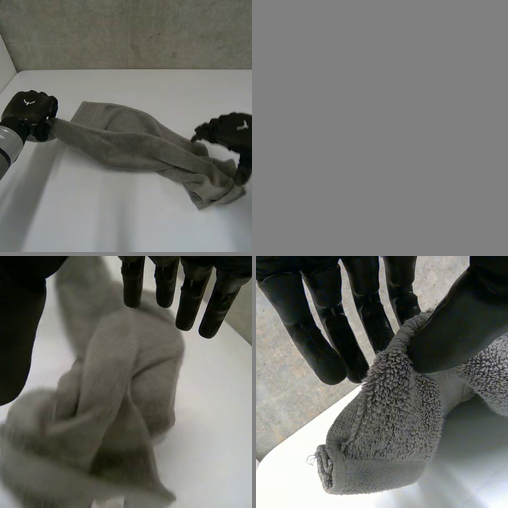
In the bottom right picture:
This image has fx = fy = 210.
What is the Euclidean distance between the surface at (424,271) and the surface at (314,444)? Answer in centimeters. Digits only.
64.8

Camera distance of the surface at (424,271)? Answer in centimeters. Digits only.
70.2

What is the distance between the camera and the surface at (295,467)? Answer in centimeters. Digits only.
47.4

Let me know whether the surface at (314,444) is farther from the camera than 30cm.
Yes

